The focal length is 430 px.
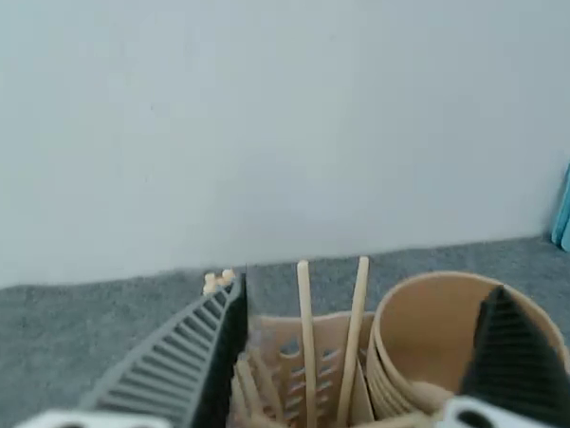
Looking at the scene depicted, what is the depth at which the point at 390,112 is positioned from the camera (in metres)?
0.380

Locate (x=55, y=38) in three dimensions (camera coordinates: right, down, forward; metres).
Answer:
(-0.156, -0.119, 0.292)

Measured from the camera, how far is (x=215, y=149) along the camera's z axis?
373 mm

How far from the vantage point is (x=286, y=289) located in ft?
1.369

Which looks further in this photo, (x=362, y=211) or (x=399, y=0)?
(x=362, y=211)

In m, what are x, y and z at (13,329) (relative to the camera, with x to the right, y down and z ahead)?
(-0.217, 0.092, 0.347)

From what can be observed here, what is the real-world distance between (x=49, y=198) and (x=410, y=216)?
0.349 meters

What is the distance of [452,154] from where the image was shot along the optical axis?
423 millimetres

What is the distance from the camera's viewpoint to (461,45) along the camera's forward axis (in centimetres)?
34.8

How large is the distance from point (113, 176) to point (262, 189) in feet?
0.434

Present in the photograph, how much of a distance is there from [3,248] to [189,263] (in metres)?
0.164

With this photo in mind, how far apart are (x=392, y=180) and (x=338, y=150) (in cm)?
7.2

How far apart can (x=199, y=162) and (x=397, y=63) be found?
0.186 m

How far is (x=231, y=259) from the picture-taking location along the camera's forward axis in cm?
45.4

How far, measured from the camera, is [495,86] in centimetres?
38.0

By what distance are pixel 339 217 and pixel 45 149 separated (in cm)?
27.3

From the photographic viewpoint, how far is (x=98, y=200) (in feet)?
1.235

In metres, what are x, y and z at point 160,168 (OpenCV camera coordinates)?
(-0.108, -0.039, 0.373)

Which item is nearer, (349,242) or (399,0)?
(399,0)

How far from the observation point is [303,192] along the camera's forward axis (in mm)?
422
